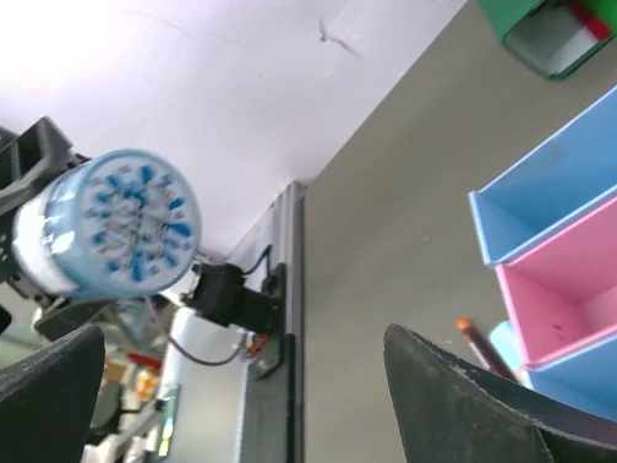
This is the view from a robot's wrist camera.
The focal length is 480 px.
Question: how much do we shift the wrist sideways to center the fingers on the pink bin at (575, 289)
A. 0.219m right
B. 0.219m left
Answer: A. 0.219m right

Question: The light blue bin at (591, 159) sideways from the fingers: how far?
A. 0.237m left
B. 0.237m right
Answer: B. 0.237m right

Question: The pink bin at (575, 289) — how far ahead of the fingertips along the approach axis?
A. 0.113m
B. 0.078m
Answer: A. 0.113m

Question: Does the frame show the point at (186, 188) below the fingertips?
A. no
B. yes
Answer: A. no

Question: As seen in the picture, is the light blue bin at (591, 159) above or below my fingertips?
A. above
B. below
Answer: A. above

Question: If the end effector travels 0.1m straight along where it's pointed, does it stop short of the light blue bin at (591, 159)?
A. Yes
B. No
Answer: A. Yes

